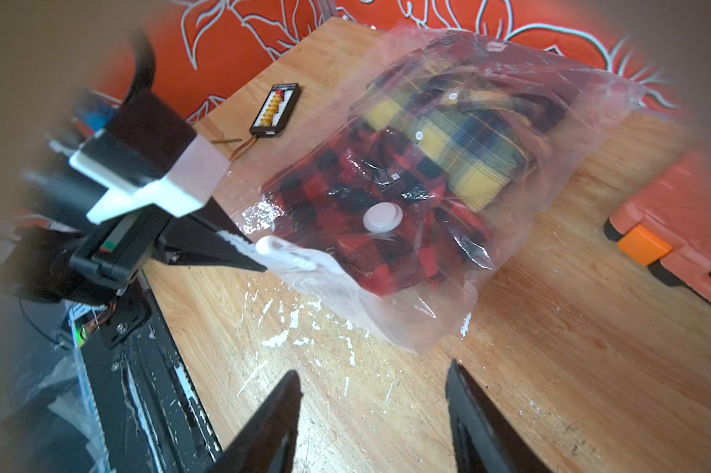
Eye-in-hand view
how much do we shift the wrist sideways to center the fingers on the orange case at (679, 227)
(in millimetres) A rough figure will do. Return JSON. Use signs: + is right.
Answer: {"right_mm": 305}
how much do we shift the wrist sideways to center the fingers on the yellow plaid shirt at (465, 141)
(in millimetres) A rough figure will do. Return JSON. Count right as positive.
Answer: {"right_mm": 118}
To point directly at the yellow plaid shirt at (465, 141), which way does the arm need to shift in the wrist camera view, upward or downward? Return JSON.
Answer: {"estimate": "up"}
Is the gripper going to be short of the yellow plaid shirt at (465, 141) even after moving 190 mm in the direction it points? Return JSON.
Answer: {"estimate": true}
